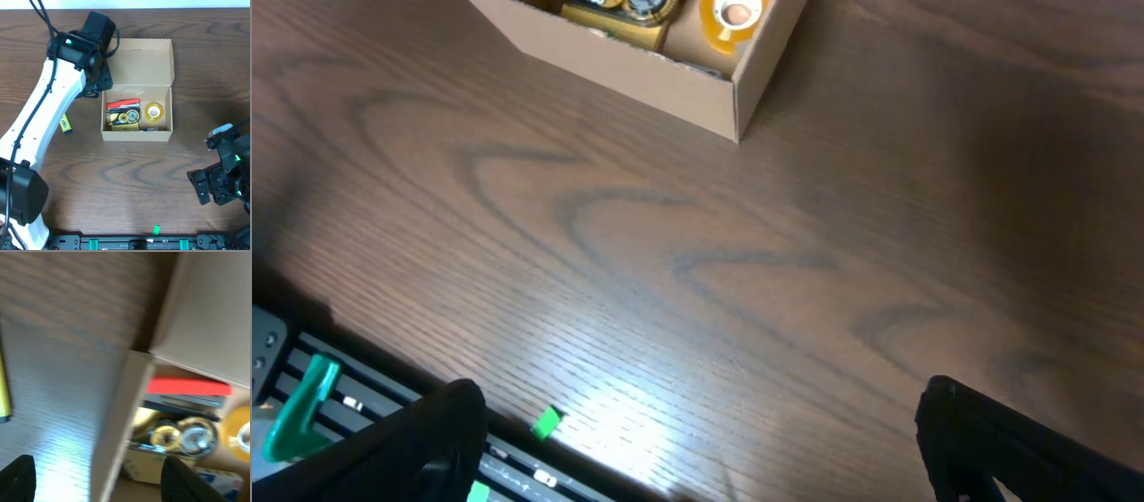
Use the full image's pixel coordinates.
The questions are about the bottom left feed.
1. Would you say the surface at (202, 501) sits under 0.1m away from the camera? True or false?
True
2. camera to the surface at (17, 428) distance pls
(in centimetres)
26.4cm
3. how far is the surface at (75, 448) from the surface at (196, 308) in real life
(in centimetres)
18.9cm
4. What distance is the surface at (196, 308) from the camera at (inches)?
6.7in
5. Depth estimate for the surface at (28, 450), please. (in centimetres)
27.0cm
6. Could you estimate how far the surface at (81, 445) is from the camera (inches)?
10.9in
